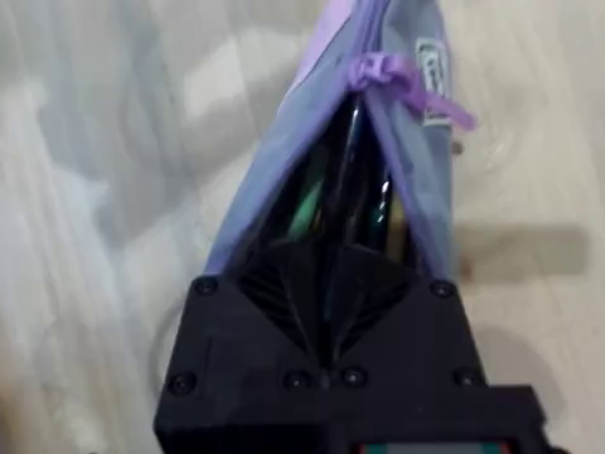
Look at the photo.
> Does the green pen at 308,203 fall at a range of less than 0.4 m from the camera?
Options: Yes | No
Yes
> How far away does the dark pen at 348,151 sit from the point where this was shot?
Options: 0.326 m | 0.198 m | 0.120 m | 0.073 m
0.198 m
> Work out how far pixel 594,186 is from the camera's viewpoint.
Options: 0.255 m | 0.131 m | 0.068 m
0.255 m
> What is the distance between the camera and pixel 526,66?
Options: 0.385 m | 0.259 m | 0.174 m
0.259 m
> What's the distance to pixel 492,96 from the camera position?
Options: 0.090 m | 0.262 m | 0.448 m | 0.153 m
0.262 m
> is pixel 159,213 behind pixel 333,100 depth-wise
Options: Yes | No
Yes
